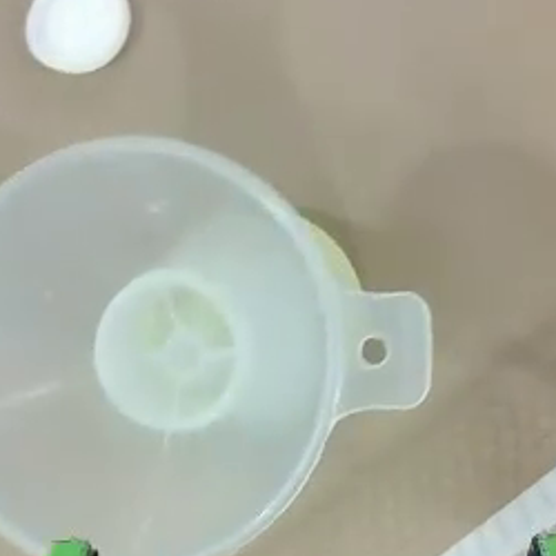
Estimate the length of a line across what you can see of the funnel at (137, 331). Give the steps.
Physical size ≈ 9.6 cm
Edge pixels: (14, 180), (283, 508)
Size in the image = √((283 − 14)² + (508 − 180)²) = 424 px
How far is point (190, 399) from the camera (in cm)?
23.0
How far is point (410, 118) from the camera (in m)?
0.372
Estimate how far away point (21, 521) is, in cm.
18.3
